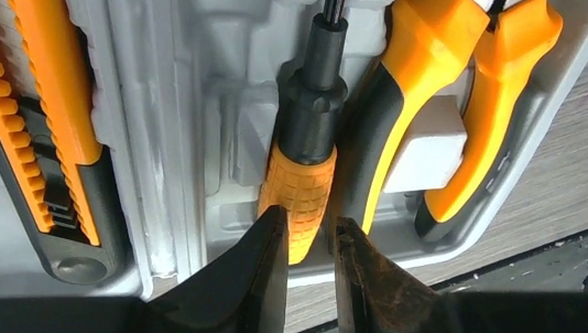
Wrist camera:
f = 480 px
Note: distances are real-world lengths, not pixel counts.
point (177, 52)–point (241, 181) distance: 2.0 in
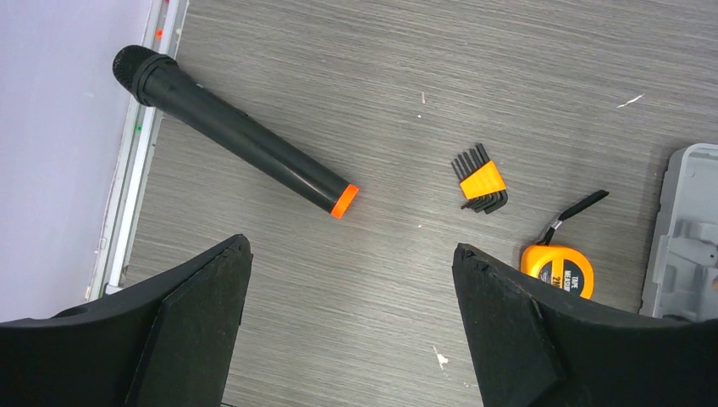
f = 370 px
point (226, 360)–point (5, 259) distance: 12.5 in
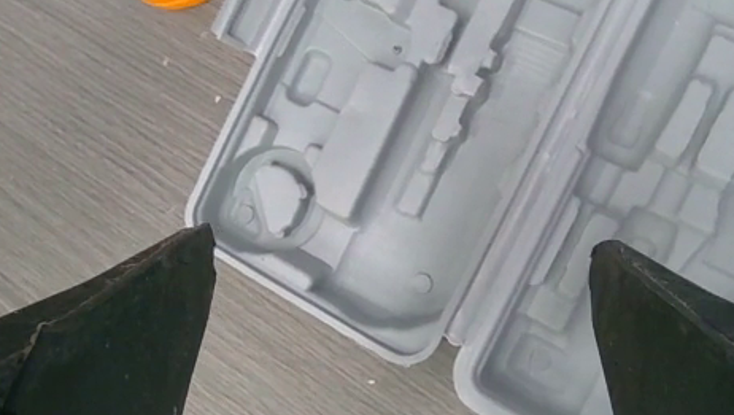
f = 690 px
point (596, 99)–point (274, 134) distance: 5.3 in
